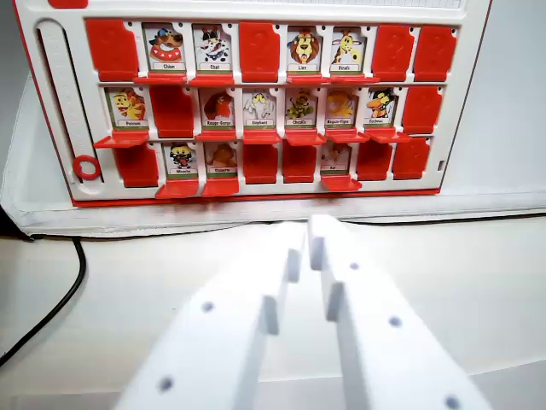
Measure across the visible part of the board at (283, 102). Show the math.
True span ≈ 30.9 cm
Opposite edges: (43, 102), (463, 102)
Span in pixels = 463 - 43 = 420 px
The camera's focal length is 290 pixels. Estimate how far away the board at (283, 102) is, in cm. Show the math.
Distance = focal length × true span / span in pixels = 290 × 30.9 / 420 = 21.3 cm
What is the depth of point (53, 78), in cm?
19.6
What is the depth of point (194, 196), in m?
0.248
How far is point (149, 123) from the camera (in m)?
0.218
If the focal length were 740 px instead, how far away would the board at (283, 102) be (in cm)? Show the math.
Distance = focal length × true span / span in pixels = 740 × 30.9 / 420 = 54.4 cm
